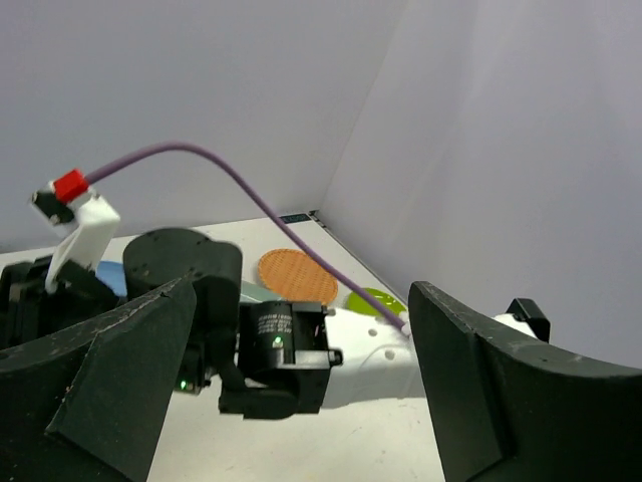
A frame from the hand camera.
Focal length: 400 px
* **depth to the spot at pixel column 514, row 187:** 77.4 cm
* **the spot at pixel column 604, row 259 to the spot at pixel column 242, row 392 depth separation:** 42.5 cm
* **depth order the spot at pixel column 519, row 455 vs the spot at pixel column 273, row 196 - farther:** The spot at pixel column 273, row 196
